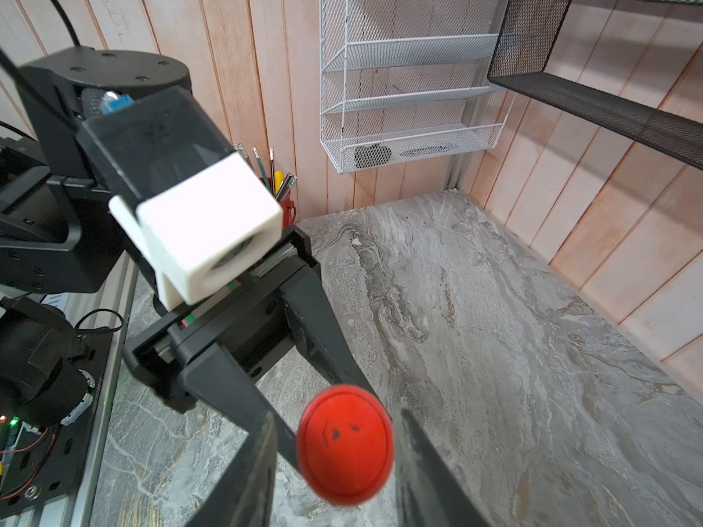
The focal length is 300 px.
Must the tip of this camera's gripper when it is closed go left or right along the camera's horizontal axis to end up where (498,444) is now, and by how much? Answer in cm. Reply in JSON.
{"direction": "right", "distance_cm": 17.3}

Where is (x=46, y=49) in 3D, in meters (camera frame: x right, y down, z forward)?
(-0.426, -0.279, 0.385)

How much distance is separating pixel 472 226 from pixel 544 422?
1.213 ft

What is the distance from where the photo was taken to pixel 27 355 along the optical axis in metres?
0.256

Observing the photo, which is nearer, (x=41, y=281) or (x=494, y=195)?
(x=41, y=281)

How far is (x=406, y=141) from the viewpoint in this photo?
53.6cm

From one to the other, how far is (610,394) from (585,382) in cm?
2.7

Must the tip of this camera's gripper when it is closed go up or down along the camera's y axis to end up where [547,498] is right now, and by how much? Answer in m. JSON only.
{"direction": "down", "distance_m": 0.178}

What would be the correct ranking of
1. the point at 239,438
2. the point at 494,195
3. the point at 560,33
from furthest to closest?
the point at 494,195 → the point at 560,33 → the point at 239,438

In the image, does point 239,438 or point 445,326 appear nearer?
point 239,438

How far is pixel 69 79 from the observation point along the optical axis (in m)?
0.115

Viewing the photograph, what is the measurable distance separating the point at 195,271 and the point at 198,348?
66 millimetres

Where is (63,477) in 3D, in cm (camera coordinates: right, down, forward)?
(-30.2, 20.9, 29.6)

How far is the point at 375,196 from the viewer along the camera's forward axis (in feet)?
2.447

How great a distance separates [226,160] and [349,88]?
540 mm

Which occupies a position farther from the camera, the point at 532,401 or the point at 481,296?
the point at 481,296

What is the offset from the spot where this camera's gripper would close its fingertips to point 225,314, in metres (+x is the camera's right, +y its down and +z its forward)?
(-0.055, -0.028, 0.038)

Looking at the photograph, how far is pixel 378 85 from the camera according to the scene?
56.6 centimetres

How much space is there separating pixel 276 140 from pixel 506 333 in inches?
20.41

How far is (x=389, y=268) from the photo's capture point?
0.543 meters

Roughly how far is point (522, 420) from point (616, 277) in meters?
0.294

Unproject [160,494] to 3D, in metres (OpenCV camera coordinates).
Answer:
(-0.200, 0.225, 0.300)

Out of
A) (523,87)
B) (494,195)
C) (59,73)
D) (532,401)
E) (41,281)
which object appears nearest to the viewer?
(59,73)

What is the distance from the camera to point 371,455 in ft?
0.318

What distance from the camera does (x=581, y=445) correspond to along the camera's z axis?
13.97 inches

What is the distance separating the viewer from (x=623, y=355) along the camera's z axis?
1.440ft

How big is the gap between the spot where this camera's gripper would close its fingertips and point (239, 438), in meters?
0.309
